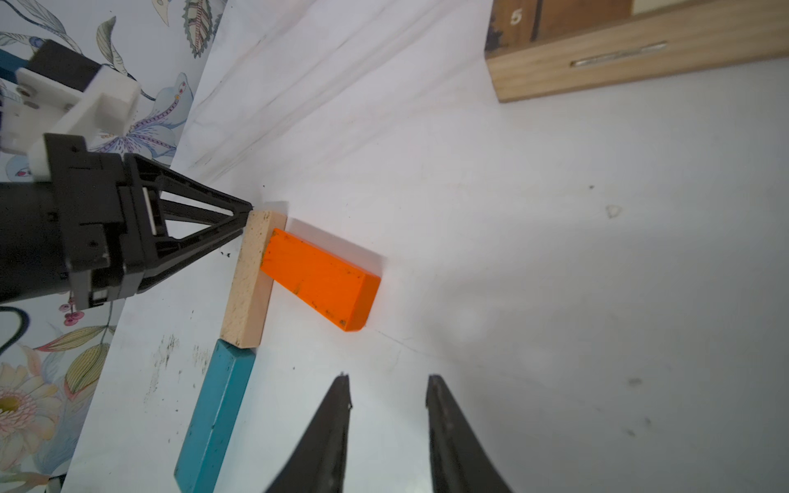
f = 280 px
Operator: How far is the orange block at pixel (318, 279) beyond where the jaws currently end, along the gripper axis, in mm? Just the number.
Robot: 59
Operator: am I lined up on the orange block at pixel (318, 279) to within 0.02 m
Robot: no
